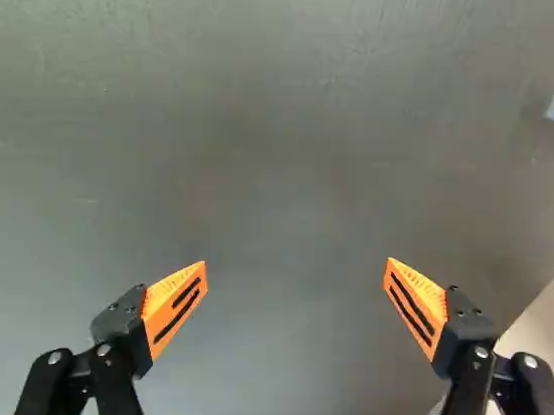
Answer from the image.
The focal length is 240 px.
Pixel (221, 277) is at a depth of 28.1cm.
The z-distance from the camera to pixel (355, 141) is 23.1cm.
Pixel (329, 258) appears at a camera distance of 28.9cm.
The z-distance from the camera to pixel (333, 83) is 20.0cm.
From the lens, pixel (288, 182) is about 24.1cm away.
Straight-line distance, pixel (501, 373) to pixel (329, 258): 19.9cm.
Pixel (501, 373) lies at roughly 9.3cm from the camera.
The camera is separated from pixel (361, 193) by 26.3cm.
